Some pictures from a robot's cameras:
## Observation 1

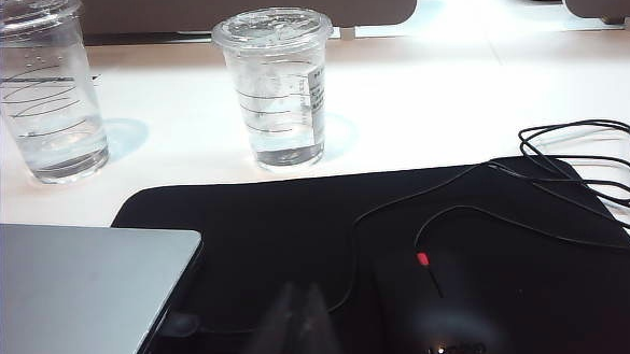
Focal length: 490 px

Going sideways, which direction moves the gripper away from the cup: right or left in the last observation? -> right
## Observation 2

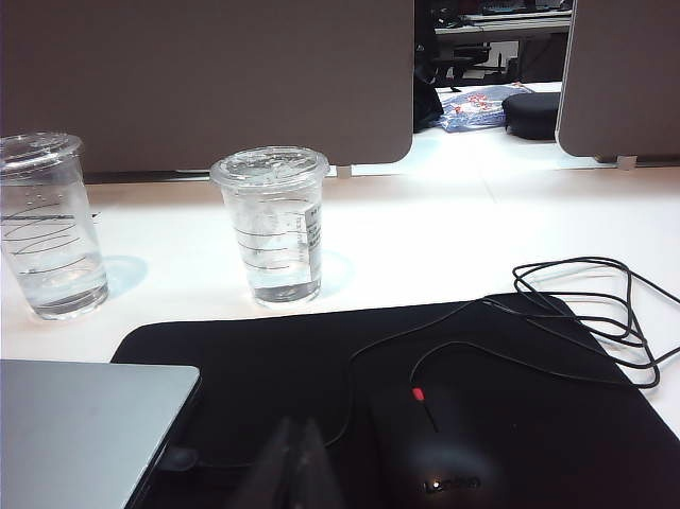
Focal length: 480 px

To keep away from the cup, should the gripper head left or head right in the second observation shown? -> right
